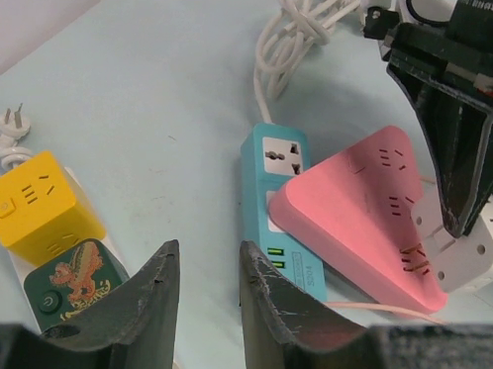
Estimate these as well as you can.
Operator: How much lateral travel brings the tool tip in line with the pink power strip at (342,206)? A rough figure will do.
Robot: 94 millimeters to the right
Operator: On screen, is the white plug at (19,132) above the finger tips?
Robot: yes
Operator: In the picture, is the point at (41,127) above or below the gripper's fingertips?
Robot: above
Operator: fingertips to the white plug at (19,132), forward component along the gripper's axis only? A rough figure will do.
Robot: approximately 251 millimeters
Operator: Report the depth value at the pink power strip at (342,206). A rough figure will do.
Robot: approximately 303 millimeters
